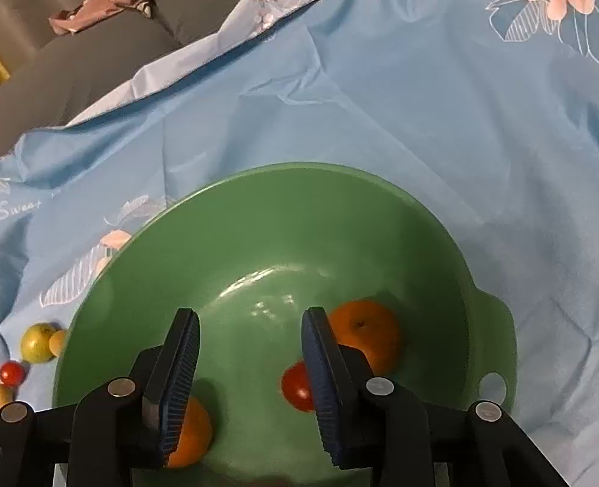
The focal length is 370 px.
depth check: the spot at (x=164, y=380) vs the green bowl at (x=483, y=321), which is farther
green bowl at (x=483, y=321)
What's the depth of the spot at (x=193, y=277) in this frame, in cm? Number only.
23.4
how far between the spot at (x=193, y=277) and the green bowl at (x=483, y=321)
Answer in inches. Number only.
7.0
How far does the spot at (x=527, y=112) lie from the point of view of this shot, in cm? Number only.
26.6
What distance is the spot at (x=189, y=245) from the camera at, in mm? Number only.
224
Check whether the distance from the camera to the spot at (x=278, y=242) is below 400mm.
yep
